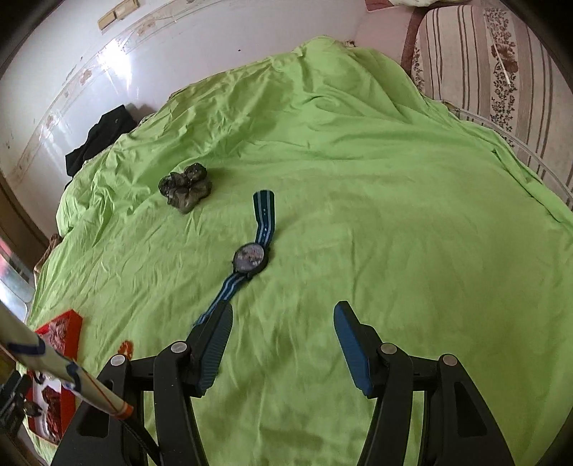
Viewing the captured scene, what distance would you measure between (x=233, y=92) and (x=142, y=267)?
1.231 ft

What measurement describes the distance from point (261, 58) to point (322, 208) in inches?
24.74

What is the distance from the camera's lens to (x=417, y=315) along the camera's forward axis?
14.5cm

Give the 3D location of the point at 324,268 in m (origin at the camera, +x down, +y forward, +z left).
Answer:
(0.019, 0.205, -0.039)

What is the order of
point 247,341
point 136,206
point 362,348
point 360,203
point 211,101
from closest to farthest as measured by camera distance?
point 362,348
point 247,341
point 360,203
point 211,101
point 136,206

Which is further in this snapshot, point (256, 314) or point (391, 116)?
point (391, 116)

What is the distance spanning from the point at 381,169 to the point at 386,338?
0.215 metres

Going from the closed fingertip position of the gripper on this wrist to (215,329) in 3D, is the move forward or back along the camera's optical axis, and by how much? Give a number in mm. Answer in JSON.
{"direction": "back", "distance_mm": 41}

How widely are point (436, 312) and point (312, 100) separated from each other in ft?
1.214

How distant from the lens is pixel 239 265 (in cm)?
24.1

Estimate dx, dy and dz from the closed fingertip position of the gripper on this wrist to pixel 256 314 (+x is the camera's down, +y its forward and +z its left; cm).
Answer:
(2.6, 7.0, 2.5)

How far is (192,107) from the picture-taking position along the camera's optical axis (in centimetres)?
37.4

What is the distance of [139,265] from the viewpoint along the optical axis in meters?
0.298

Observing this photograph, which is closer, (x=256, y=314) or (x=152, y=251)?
(x=256, y=314)

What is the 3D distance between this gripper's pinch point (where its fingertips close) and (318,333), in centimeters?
5.8

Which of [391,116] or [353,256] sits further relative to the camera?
[391,116]

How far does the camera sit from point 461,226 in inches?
6.72

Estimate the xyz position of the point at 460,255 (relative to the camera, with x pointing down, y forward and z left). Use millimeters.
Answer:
(7, 156, -165)

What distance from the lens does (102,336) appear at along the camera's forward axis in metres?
0.224

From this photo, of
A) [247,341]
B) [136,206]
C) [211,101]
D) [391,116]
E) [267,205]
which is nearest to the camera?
[247,341]

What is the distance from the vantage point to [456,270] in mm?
151

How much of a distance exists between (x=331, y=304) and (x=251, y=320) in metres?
0.076

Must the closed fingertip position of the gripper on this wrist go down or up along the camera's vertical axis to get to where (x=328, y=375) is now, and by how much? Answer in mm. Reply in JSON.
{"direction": "down", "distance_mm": 59}

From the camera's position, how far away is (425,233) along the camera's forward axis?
185 millimetres

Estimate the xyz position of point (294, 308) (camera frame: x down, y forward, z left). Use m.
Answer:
(0.054, 0.190, -0.011)

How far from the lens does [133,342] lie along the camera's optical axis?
0.207 m

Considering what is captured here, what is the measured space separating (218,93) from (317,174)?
30.1cm
